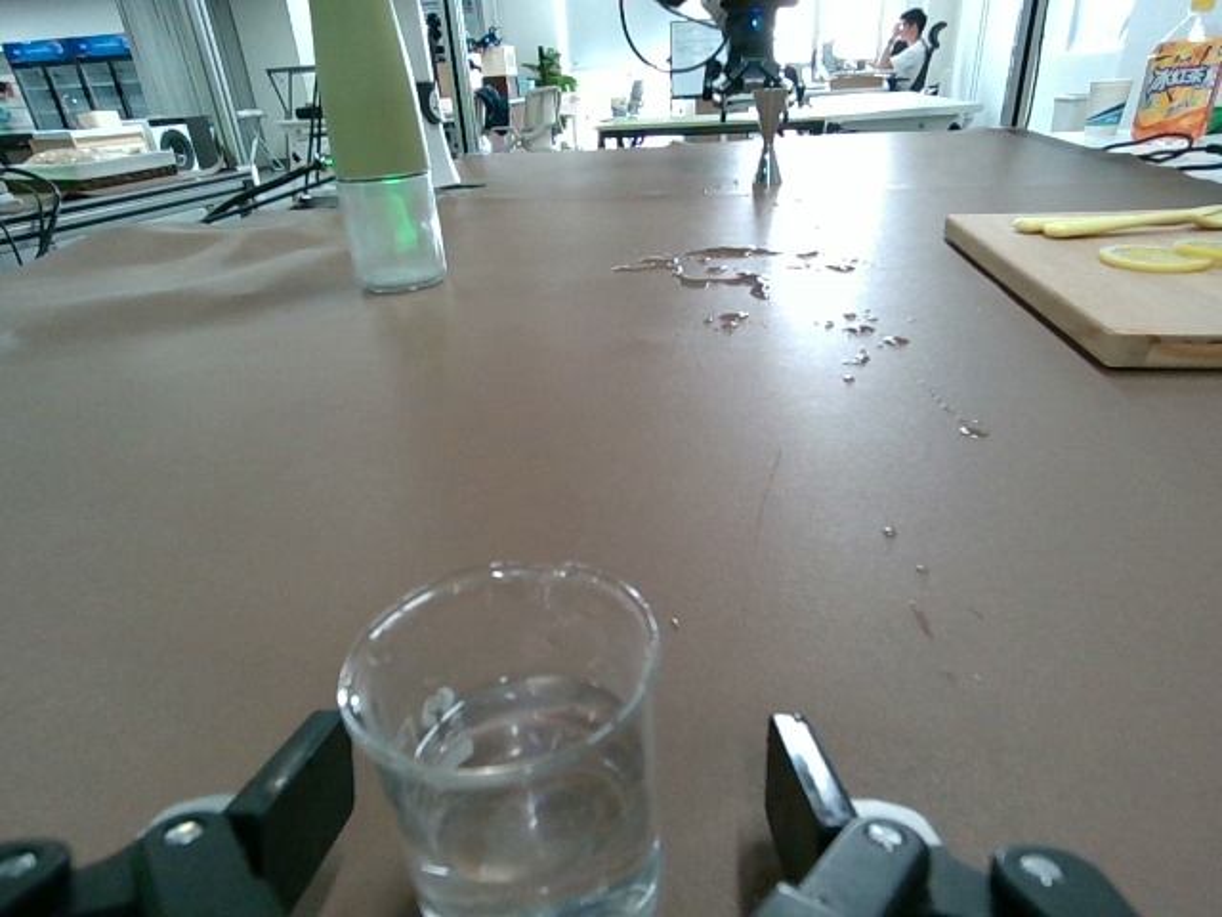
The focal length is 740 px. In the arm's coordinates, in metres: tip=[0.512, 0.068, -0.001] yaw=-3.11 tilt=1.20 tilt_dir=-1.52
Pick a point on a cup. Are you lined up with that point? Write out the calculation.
Cup: pixel (499, 688)
Going straight down, the gripper lands at: (569, 745)
Offset right in the image ≈ -0.017 m
Offset up in the image ≈ 0.019 m
Image right, in the arm's axes = (cos(yaw), sin(yaw)) = (cos(-3.11), sin(-3.11)) = (-1.000, -0.032)
Image up, in the arm's axes = (-sin(yaw), cos(yaw)) = (0.032, -1.000)
Move = offset right · image right + offset up · image up = -0.017 · (-1.000, -0.032) + 0.019 · (0.032, -1.000) = (0.018, -0.018) m
Goal = tip + move = (0.512, 0.068) + (0.018, -0.018) = (0.530, 0.050) m
Distance to move = √(0.018² + (-0.018)²) = 0.025 m
Lined up (within 0.02 m)? 0.025 ≥ 0.02, so no
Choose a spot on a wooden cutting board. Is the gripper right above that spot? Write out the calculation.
Wooden cutting board: pixel (1127, 316)
Going straight down, the gripper lands at: (569, 745)
Offset right in the image ≈ 0.270 m
Offset up in the image ≈ 0.234 m
Image right, in the arm's axes = (cos(yaw), sin(yaw)) = (cos(-3.11), sin(-3.11)) = (-1.000, -0.032)
Image up, in the arm's axes = (-sin(yaw), cos(yaw)) = (0.032, -1.000)
Move = offset right · image right + offset up · image up = 0.270 · (-1.000, -0.032) + 0.234 · (0.032, -1.000) = (-0.263, -0.243) m
Goal = tip + move = (0.512, 0.068) + (-0.263, -0.243) = (0.249, -0.175) m
Distance to move = √((-0.263)² + (-0.243)²) = 0.358 m
Lined up (within 0.02 m)? 0.358 ≥ 0.02, so no
